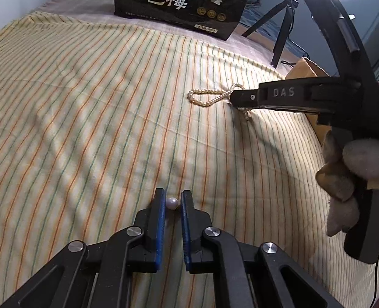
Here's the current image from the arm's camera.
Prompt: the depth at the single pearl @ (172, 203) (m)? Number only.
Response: 0.120

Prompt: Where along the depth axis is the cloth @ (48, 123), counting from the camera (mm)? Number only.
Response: 113

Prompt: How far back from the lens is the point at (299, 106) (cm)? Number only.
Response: 9.7

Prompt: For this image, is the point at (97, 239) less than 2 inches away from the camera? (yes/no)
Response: no

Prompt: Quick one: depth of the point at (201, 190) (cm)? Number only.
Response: 13.7

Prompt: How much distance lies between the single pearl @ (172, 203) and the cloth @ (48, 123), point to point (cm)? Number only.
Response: 11.1

